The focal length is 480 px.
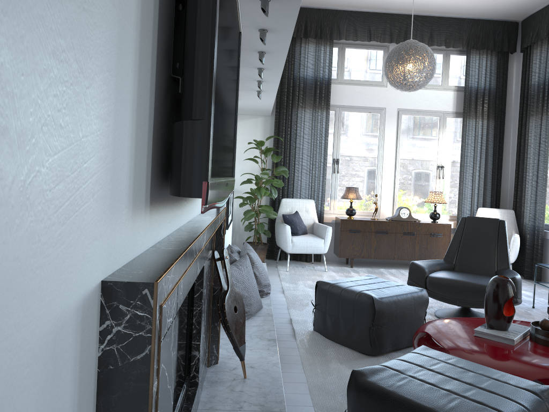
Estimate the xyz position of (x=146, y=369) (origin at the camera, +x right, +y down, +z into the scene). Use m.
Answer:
(-0.18, 0.26, 0.68)

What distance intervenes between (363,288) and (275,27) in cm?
173

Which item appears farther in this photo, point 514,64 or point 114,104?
point 514,64

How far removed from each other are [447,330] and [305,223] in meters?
3.51

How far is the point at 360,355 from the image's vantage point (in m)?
2.95

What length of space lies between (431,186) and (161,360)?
234 inches

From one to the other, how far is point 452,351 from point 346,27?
15.6ft

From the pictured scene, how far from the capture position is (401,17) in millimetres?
6172

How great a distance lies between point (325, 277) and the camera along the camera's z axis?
5235 mm

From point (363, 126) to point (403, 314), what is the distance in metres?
3.71

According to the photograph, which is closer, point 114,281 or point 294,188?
point 114,281

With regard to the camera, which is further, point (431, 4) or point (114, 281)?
point (431, 4)

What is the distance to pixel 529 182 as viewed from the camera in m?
5.87

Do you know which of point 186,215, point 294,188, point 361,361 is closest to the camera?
point 186,215

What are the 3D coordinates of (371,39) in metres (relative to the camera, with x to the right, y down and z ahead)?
(1.25, -1.90, 6.11)

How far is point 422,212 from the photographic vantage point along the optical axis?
21.1 feet

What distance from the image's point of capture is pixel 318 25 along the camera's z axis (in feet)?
20.1

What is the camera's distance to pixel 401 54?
4.64 m

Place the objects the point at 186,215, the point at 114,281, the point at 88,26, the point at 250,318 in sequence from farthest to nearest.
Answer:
the point at 250,318
the point at 186,215
the point at 114,281
the point at 88,26

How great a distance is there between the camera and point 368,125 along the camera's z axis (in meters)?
6.38

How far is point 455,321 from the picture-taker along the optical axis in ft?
9.05

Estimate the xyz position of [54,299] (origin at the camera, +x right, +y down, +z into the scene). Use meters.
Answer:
(-0.24, 0.12, 0.52)

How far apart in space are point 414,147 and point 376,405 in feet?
16.9
